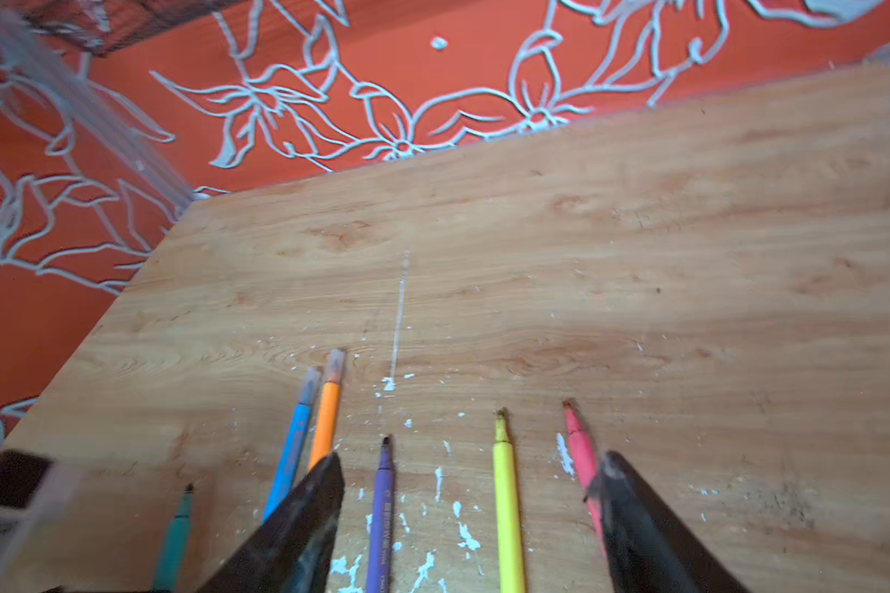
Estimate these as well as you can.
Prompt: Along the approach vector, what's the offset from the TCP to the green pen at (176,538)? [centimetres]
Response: Roughly 13.4 cm.

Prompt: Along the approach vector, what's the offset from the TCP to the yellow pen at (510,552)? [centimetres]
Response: Roughly 7.6 cm.

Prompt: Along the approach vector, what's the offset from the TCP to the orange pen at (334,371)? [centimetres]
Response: Roughly 23.4 cm.

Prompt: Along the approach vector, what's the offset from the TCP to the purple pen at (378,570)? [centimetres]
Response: Roughly 8.1 cm.

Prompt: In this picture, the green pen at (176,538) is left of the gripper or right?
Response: For the green pen at (176,538), it's left.

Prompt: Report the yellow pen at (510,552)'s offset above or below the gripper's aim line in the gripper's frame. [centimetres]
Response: Move the gripper 18.5 cm down.

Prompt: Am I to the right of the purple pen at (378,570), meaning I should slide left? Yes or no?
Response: Yes.

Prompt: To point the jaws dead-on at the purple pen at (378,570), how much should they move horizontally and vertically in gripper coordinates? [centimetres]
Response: It's 6.3 cm left and 21.4 cm down in the gripper's frame.

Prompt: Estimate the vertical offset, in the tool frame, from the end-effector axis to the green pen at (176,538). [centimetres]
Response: The TCP, moving up or down in the end effector's frame to center on the green pen at (176,538), needs to go 27.4 cm down.

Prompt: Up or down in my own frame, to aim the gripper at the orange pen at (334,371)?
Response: To aim directly at the orange pen at (334,371), the end effector must shift, in its own frame, down.

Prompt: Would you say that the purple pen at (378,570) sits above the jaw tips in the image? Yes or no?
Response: No.

